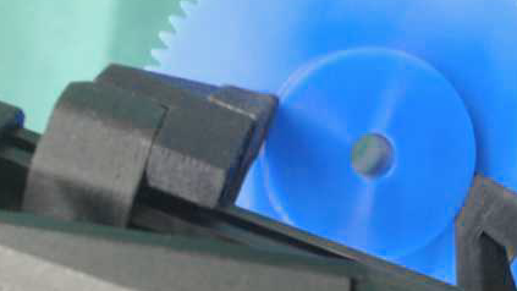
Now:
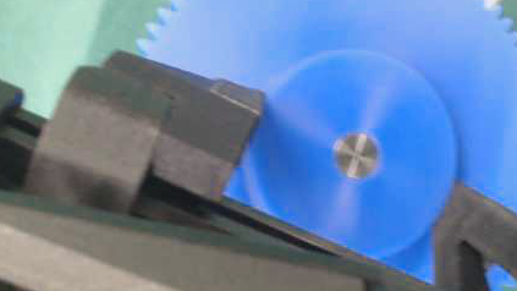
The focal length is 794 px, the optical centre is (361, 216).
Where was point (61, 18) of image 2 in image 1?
[73, 30]
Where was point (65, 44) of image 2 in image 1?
[78, 55]
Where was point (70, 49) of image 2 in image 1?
[83, 60]
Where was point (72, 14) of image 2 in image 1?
[84, 24]
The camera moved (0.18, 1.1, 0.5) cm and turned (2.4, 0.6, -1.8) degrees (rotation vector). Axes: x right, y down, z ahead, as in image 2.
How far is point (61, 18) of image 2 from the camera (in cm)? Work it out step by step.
Match in image 1: (73, 30)
Lens distortion: small
Without the rotation = (73, 30) rotated by (-2.4, -0.6, 1.8) degrees = (72, 55)
Disparity in y = 55 - 18 = 37 px
Pixels from centre = 55 - 216 = -161 px
Depth = (focal length * move down - pixels from centre * move ahead) / disparity = (794 * 1.1 - (-161) * 0.5) / 37 = (873.4 - (-80.5)) / 37 = 953.9 / 37 = 25.8 cm
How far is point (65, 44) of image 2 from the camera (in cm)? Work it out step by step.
Match in image 1: (78, 55)
Lens distortion: small
Without the rotation = (78, 55) rotated by (-2.4, -0.6, 1.8) degrees = (76, 80)
Disparity in y = 80 - 44 = 36 px
Pixels from centre = 80 - 216 = -136 px
Depth = (focal length * move down - pixels from centre * move ahead) / disparity = (794 * 1.1 - (-136) * 0.5) / 36 = (873.4 - (-68)) / 36 = 941.4 / 36 = 26.1 cm
